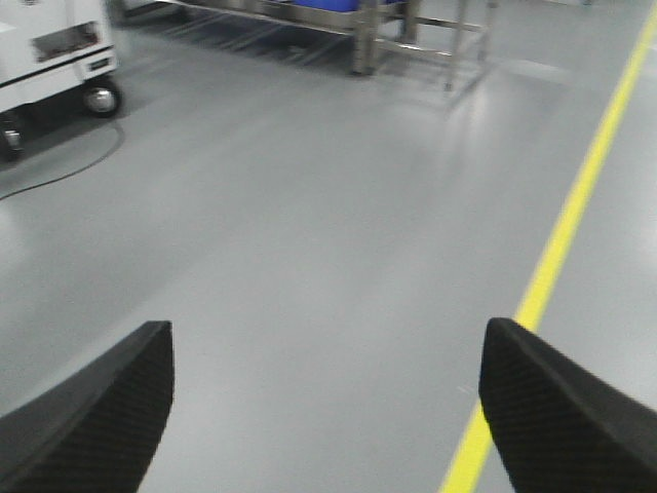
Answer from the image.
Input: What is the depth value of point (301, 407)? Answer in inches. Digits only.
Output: 49.0
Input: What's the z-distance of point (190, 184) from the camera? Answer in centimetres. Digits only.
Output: 204.1
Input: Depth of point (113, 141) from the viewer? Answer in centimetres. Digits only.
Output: 232.7
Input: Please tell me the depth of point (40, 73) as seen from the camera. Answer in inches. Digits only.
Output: 84.7
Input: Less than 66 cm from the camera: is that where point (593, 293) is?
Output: no
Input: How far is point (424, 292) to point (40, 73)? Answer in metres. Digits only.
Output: 1.826
